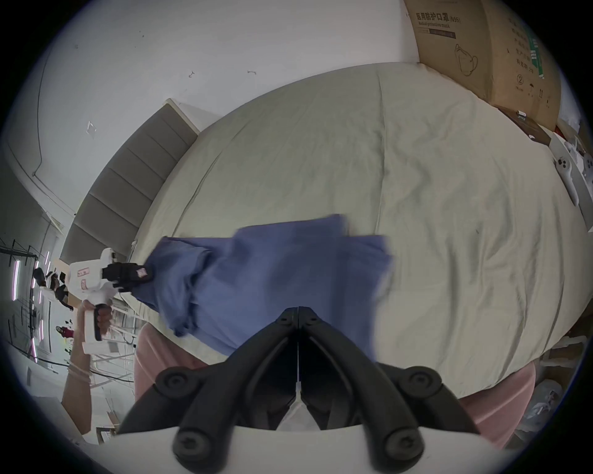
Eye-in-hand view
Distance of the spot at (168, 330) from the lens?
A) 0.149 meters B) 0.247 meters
B
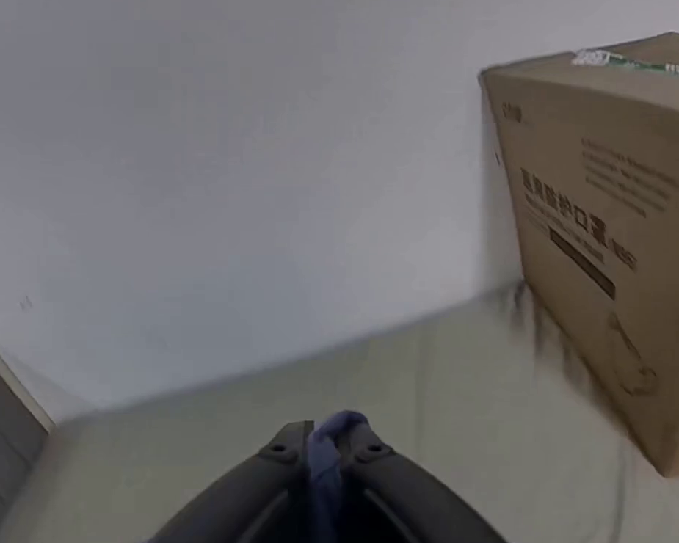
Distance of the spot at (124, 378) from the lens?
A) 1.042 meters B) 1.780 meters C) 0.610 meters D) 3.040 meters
A
